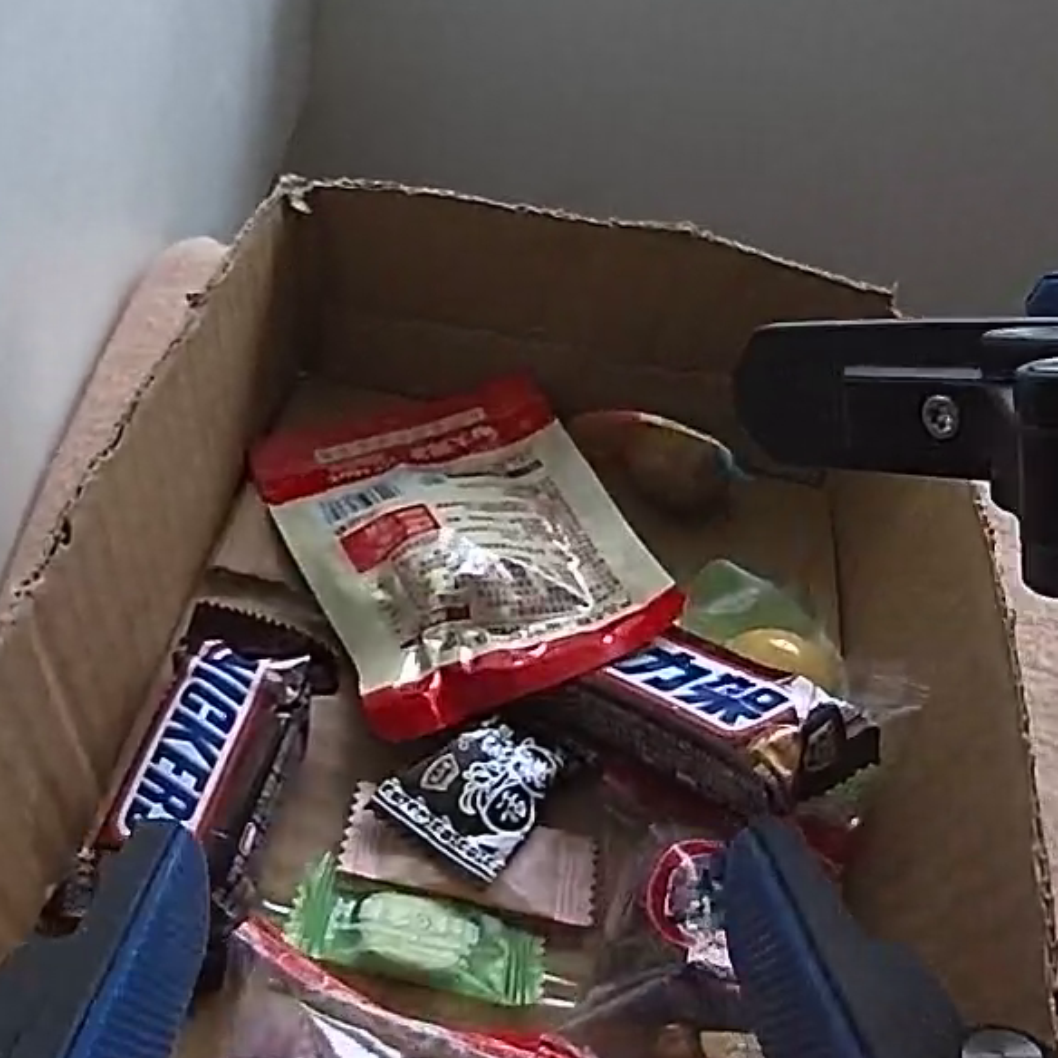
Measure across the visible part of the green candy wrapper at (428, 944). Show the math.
Actual size ≈ 4.9 cm
Edge pixels: (294, 902), (543, 981)
Size in pixels = √((543 - 294)² + (981 - 902)²) = 261 px
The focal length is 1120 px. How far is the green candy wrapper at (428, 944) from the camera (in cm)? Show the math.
Distance from the camera = focal length · actual size / size in pixels = 1120 · 4.9 / 261 = 21.0 cm
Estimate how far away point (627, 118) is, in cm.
75.3
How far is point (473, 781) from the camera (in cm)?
21.6
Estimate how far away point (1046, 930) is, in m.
0.151
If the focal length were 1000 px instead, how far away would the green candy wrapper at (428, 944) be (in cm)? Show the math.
Distance from the camera = focal length · actual size / size in pixels = 1000 · 4.9 / 261 = 18.8 cm
